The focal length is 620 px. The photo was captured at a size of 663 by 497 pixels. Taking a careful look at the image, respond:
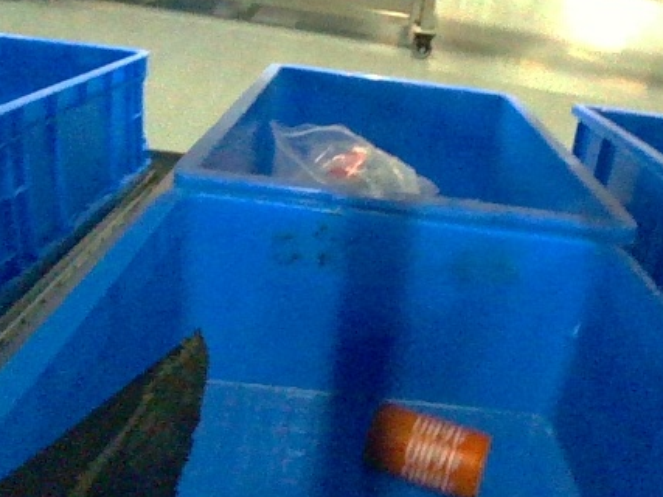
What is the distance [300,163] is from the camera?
599mm

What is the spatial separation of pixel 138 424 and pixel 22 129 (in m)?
0.570

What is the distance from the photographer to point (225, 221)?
435mm

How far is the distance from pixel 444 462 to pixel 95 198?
1.784 feet

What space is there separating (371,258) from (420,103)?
47.7 centimetres

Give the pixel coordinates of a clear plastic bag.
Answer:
(339, 163)

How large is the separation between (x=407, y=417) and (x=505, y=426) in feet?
0.309

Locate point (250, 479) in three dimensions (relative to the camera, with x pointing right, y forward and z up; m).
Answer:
(-0.052, 0.418, -0.151)

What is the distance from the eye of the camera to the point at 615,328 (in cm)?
39.8

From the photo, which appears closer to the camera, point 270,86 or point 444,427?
point 444,427

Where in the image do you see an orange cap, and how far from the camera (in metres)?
(429, 451), 0.407 metres

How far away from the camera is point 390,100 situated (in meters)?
0.857

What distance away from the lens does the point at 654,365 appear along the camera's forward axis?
34.5cm

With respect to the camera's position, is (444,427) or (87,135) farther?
(87,135)

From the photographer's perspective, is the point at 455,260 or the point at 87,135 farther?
the point at 87,135

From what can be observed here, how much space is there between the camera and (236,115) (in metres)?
0.606

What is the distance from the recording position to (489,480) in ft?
1.402

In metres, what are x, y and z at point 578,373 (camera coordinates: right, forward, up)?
(0.179, 0.442, -0.091)

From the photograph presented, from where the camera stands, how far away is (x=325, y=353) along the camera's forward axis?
47.4cm
